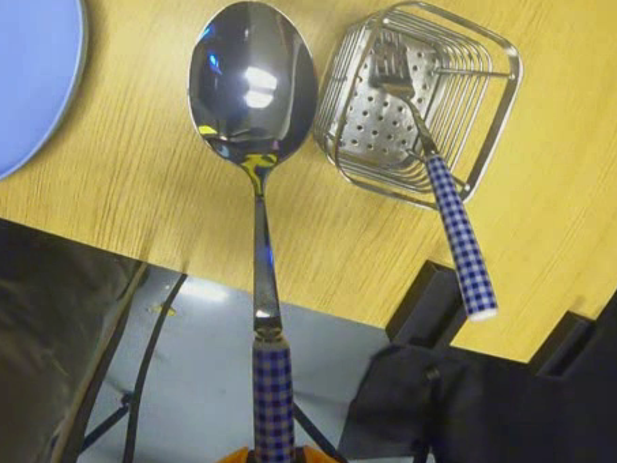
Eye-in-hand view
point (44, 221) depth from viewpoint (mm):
284
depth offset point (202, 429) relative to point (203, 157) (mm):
1003
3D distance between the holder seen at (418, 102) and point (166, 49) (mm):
166
